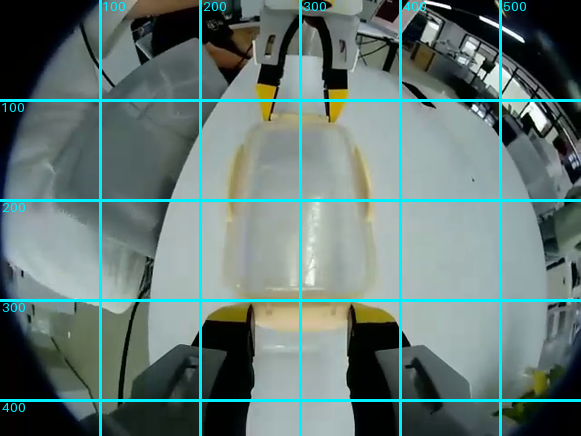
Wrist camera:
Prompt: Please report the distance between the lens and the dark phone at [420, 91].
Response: ~45.6cm.

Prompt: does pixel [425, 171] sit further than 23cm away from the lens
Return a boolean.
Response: True

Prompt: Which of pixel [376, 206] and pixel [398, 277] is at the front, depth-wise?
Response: Pixel [398, 277].

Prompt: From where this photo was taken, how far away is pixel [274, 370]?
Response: ~16.2cm.

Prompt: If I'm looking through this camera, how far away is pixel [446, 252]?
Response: ~22.8cm.

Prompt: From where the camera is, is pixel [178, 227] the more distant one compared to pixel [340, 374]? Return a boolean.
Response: True

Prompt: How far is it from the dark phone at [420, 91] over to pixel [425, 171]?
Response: ~45.0cm.

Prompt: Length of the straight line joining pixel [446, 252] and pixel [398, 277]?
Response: ~10.6cm.

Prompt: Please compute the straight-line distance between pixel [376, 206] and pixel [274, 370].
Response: ~24.2cm.

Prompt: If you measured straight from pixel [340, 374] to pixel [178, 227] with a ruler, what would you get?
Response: ~27.0cm.

